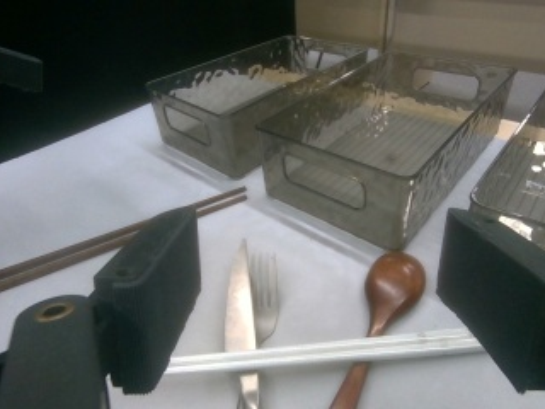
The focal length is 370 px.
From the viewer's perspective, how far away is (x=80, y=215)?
387mm

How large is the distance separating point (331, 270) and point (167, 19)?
56.5 centimetres

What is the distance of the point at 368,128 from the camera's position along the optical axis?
0.46 metres

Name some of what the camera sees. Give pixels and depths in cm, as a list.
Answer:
- wooden spoon [389,285]: 26.0 cm

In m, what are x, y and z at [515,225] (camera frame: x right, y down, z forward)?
(0.143, 0.013, 0.212)

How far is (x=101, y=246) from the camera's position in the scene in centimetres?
34.0

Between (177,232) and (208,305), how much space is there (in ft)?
0.68

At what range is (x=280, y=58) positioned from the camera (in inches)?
23.20

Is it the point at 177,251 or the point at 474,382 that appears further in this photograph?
the point at 474,382

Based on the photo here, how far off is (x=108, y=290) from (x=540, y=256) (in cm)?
8.0

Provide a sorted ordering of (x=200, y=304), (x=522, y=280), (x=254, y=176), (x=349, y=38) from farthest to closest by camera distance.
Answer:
(x=349, y=38), (x=254, y=176), (x=200, y=304), (x=522, y=280)

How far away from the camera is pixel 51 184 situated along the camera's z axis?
1.439 feet

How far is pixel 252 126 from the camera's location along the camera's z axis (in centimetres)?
38.8

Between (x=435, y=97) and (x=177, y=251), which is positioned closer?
(x=177, y=251)

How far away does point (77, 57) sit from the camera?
57.0 centimetres

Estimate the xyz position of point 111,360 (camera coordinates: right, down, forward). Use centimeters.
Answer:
(-3.0, 2.9, 7.1)

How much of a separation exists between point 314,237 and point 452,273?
0.24 metres

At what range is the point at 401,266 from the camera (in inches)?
10.66
